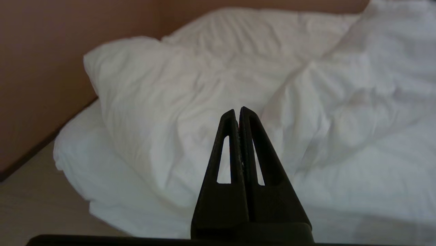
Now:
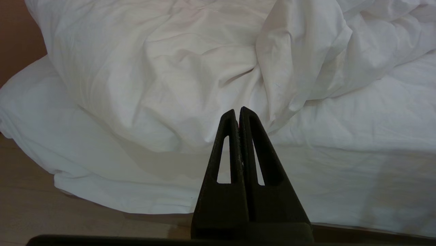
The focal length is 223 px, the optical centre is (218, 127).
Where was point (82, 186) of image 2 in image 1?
[111, 214]
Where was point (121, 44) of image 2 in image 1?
[159, 122]
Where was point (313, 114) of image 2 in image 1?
[302, 178]
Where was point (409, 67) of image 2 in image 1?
[389, 137]
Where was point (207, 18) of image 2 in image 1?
[223, 89]
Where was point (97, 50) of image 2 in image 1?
[142, 125]
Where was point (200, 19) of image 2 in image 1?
[218, 91]
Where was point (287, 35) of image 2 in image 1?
[281, 126]
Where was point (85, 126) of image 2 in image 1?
[122, 170]
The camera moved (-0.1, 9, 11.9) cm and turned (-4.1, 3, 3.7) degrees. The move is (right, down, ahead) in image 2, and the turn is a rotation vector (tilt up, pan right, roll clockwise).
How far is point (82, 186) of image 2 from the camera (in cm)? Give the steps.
Same point in image 1: (111, 214)
Lens distortion: small
Without the rotation = (111, 214) rotated by (4.1, -3, -3.7) degrees = (105, 205)
Disparity in x = 105 − 82 = 23 px
Pixels from centre = 105 − 218 = -113 px
Depth = (focal length × move right − pixels from centre × move ahead) ÷ disparity = (223 × (-0.1) − (-113) × 11.9) ÷ 23 = (-22.3 − (-1344.7)) ÷ 23 = 1322.4 ÷ 23 = 57.5 cm
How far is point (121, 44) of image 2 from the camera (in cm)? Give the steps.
Same point in image 1: (159, 122)
Lens distortion: small
Without the rotation = (159, 122) rotated by (4.1, -3, -3.7) degrees = (145, 110)
Disparity in y = 110 − 44 = 66 px
Pixels from centre = 110 − 127 = -17 px
Depth = (focal length × move down − pixels from centre × move ahead) ÷ disparity = (223 × 9 − (-17) × 11.9) ÷ 66 = (2007 − (-202.3)) ÷ 66 = 2209.3 ÷ 66 = 33.5 cm
